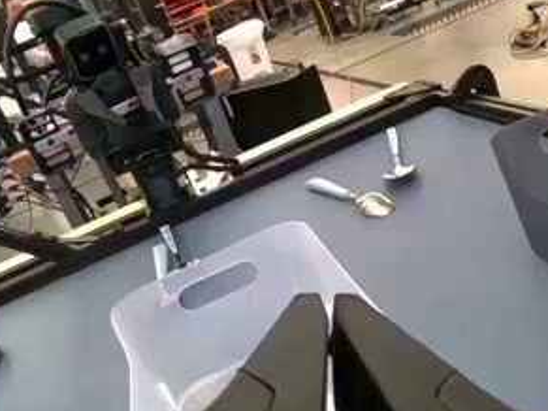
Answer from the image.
point column 138, row 332 or point column 17, row 332 farther away: point column 17, row 332
point column 322, row 217 camera depth (cm): 61.0
3D dist point column 138, row 332 to point column 87, row 127 (cm): 23.2
point column 87, row 127 camera range (cm): 55.0
closest between point column 279, row 240 and point column 4, row 381: point column 279, row 240
